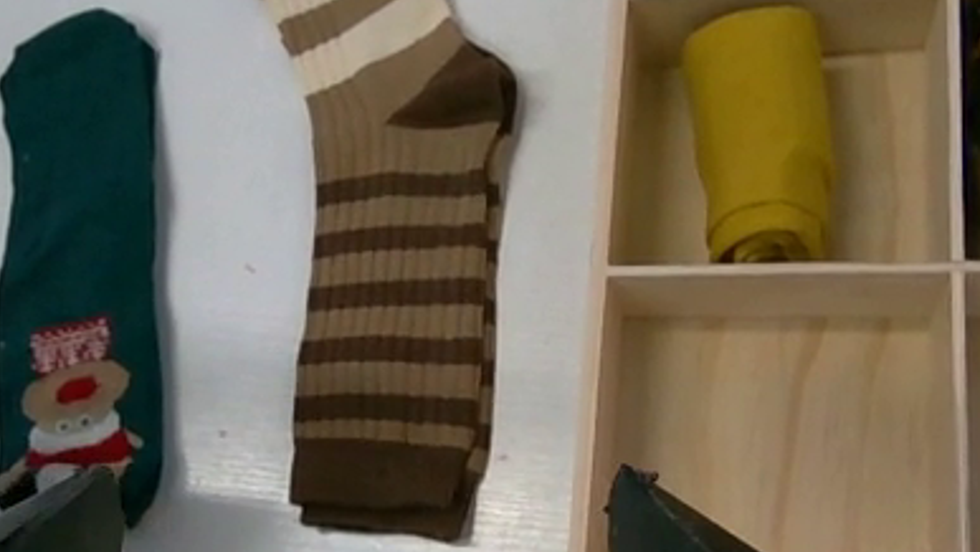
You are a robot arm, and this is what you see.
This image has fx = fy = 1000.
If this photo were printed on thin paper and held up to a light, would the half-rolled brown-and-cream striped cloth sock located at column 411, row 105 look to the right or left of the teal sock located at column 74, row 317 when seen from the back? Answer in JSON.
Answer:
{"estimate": "left"}
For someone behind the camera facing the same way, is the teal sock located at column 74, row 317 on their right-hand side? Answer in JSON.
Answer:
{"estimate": "no"}
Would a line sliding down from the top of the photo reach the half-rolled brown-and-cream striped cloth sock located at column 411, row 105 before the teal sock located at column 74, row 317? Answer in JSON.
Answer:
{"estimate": "yes"}
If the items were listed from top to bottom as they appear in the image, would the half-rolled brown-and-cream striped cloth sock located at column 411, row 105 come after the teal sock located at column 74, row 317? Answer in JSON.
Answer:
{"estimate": "no"}
